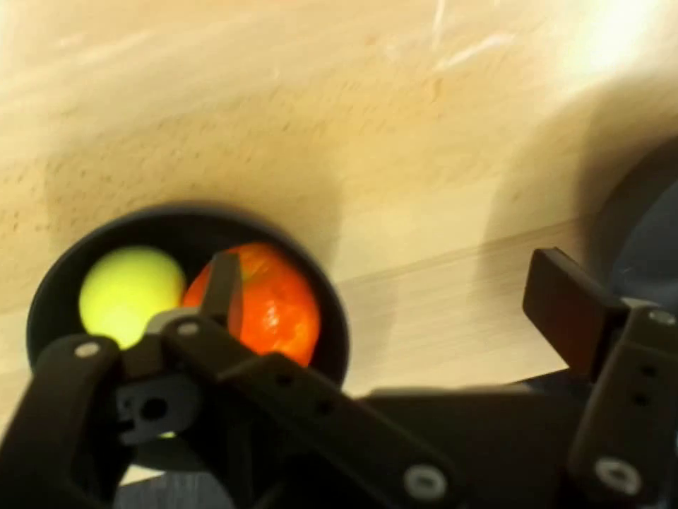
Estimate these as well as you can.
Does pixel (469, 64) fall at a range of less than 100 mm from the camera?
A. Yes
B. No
B
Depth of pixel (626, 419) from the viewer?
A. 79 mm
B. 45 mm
A
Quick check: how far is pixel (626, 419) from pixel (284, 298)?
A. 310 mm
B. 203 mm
B
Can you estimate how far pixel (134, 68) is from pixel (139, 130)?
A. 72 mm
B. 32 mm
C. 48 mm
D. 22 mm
B
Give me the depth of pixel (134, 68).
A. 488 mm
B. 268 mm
B
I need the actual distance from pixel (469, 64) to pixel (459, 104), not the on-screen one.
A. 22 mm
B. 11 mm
A
